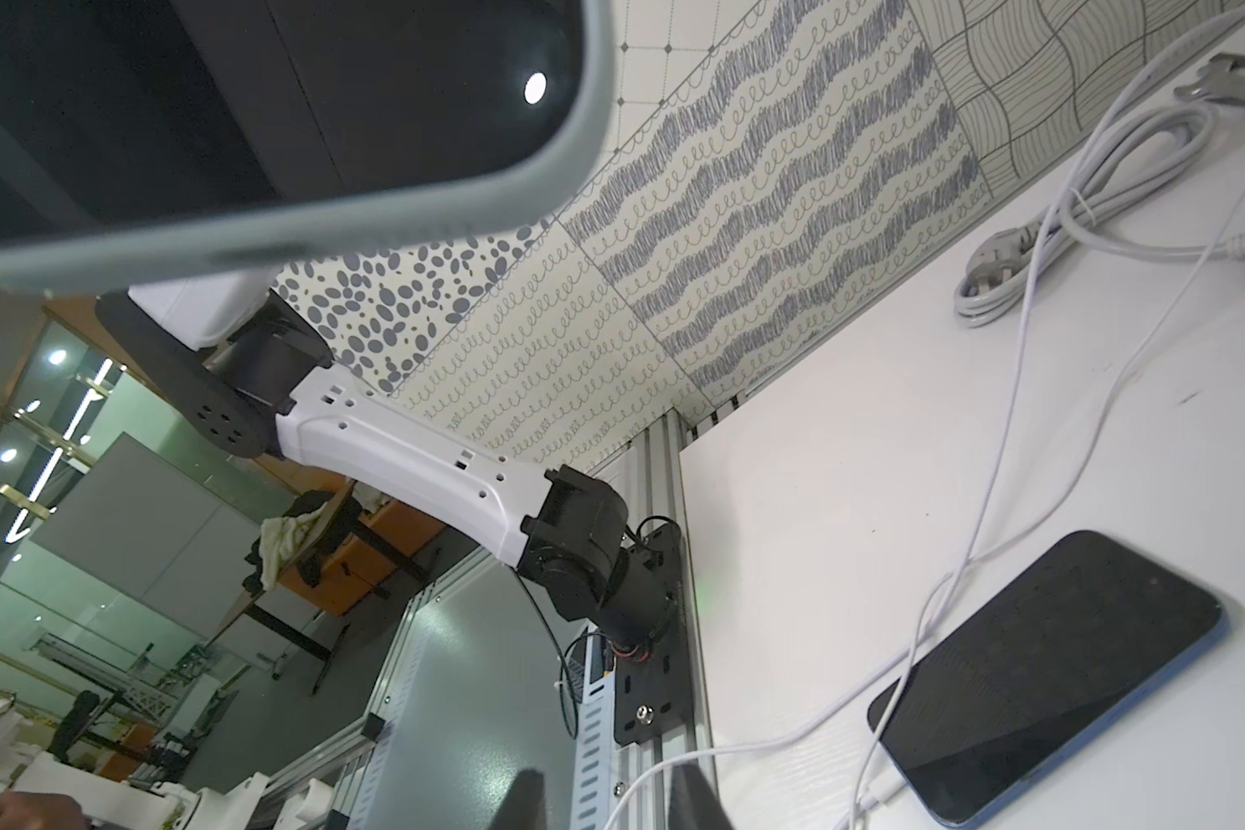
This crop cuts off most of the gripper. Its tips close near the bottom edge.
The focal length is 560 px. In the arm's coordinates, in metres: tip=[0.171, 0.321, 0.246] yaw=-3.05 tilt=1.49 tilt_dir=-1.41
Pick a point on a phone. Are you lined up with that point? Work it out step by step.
Phone: at (1098, 621)
Spot straight below the gripper: (605, 799)
Error right in the image ≈ 0.112 m
Error up in the image ≈ 0.136 m
Image right, in the arm's axes = (cos(yaw), sin(yaw)) = (cos(-3.05), sin(-3.05)) = (-0.996, -0.091)
Image up, in the arm's axes = (-sin(yaw), cos(yaw)) = (0.091, -0.996)
Move = error right × image right + error up × image up = 0.112 × (-0.996, -0.091) + 0.136 × (0.091, -0.996) = (-0.099, -0.146) m
Target = tip + move = (0.171, 0.321) + (-0.099, -0.146) = (0.072, 0.175) m
Length of the move = √((-0.099)² + (-0.146)²) = 0.176 m
Lined up (within 0.02 m)? 0.176 ≥ 0.02, so no
